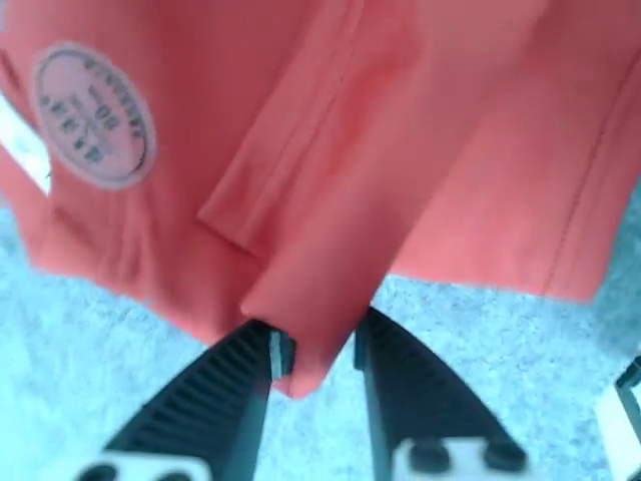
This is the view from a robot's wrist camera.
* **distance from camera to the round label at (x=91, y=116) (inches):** 5
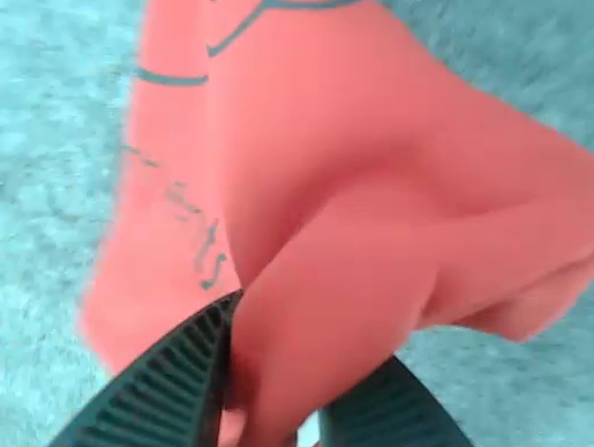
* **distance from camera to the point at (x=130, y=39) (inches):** 8
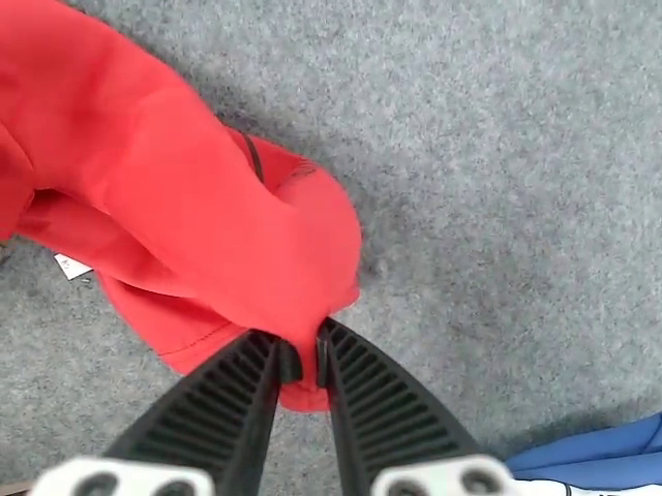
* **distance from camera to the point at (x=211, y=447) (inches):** 3
